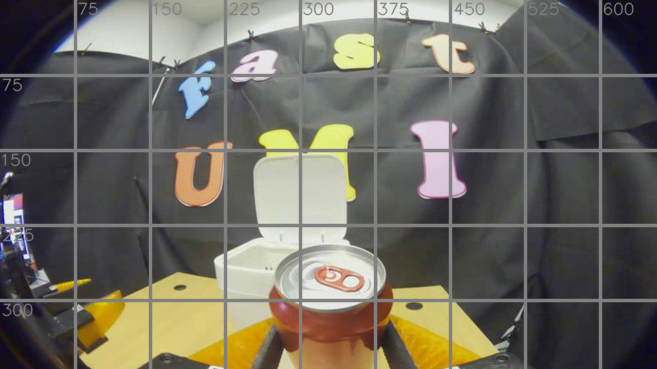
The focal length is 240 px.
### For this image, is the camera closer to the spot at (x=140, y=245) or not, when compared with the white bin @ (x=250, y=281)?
No

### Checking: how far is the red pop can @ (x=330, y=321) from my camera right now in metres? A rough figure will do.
0.08

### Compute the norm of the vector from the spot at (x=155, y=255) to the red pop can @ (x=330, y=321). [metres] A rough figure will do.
1.24

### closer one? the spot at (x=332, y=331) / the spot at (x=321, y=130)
spot at (x=332, y=331)

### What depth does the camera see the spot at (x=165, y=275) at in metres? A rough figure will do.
0.87

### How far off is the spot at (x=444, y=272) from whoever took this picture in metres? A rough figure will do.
0.69

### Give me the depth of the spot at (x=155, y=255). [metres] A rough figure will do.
0.89

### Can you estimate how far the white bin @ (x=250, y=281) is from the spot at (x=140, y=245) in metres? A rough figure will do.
1.02

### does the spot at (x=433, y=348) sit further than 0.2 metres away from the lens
No

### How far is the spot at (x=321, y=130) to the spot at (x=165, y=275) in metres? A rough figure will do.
1.08

